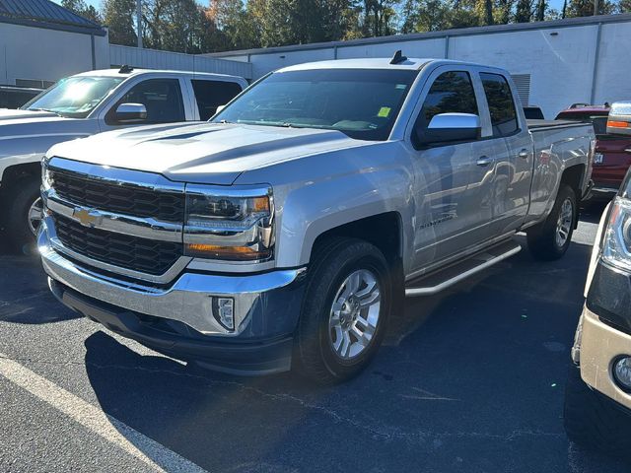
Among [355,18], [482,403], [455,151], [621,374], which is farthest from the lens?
[355,18]

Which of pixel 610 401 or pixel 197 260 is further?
pixel 197 260

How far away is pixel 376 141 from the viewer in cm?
397

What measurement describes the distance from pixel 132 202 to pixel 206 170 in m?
0.47

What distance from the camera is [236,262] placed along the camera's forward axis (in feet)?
9.91

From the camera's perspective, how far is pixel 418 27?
58.4 meters

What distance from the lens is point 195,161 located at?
3.20 m

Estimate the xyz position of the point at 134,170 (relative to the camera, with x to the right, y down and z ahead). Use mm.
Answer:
(-963, -349, 3207)

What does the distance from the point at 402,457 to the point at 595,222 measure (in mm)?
7543

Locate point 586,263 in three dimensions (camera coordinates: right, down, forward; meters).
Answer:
(3.07, 0.31, 6.83)

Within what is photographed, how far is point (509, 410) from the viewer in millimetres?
3508

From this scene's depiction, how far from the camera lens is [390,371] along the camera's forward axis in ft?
13.1

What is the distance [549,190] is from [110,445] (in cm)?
496

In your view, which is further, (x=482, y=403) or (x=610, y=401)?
(x=482, y=403)

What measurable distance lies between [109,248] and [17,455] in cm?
114

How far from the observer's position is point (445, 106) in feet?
15.4

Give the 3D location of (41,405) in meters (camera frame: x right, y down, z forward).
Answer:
(-1.55, 0.96, 3.41)

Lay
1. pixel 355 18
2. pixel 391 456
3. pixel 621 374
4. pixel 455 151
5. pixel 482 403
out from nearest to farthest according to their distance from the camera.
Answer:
pixel 621 374
pixel 391 456
pixel 482 403
pixel 455 151
pixel 355 18

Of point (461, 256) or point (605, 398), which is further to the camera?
point (461, 256)

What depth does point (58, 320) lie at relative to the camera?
4.70 metres

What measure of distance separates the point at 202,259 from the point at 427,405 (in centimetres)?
159

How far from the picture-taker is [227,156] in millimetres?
3307

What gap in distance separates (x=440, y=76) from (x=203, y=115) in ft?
13.9
